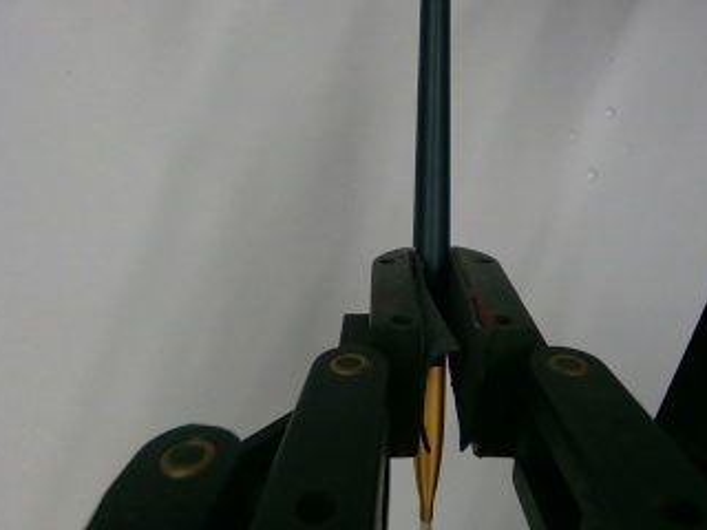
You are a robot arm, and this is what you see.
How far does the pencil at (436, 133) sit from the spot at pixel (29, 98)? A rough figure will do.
~7 in

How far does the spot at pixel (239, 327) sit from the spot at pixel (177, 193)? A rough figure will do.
~2 in

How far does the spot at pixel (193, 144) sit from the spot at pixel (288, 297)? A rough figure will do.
~3 in

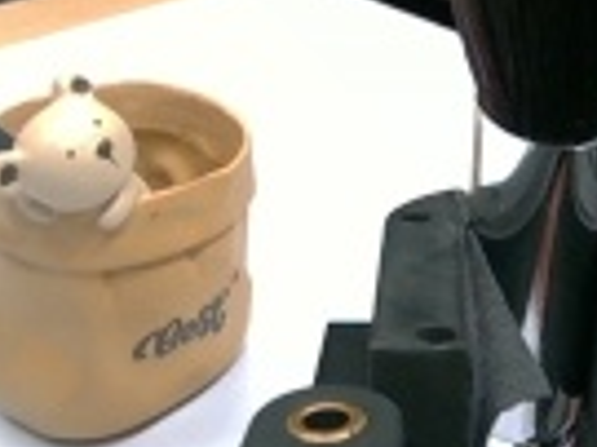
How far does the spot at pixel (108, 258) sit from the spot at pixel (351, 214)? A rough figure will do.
~6 in

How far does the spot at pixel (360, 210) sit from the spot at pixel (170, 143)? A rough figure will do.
~4 in

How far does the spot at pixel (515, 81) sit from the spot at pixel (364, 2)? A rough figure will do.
~21 in

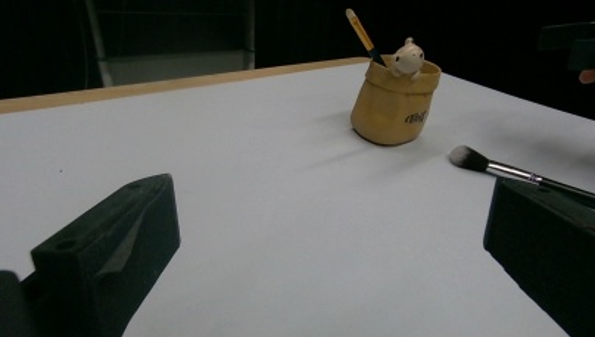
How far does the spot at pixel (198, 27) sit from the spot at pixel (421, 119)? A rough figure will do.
~62 in

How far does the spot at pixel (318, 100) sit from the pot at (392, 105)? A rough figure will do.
~6 in

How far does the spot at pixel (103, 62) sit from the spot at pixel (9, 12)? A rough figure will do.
~13 in

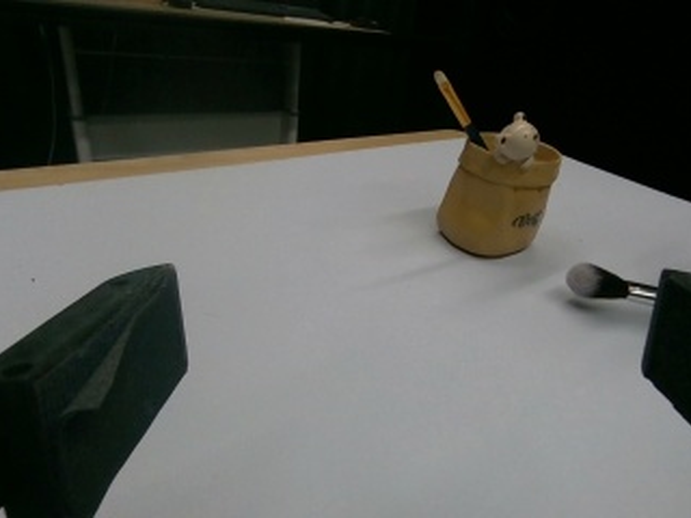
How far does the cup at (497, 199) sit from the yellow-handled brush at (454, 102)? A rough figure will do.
~3 in

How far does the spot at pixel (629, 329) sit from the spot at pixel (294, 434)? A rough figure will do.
~9 in

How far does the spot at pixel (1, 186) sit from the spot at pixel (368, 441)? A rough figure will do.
~15 in

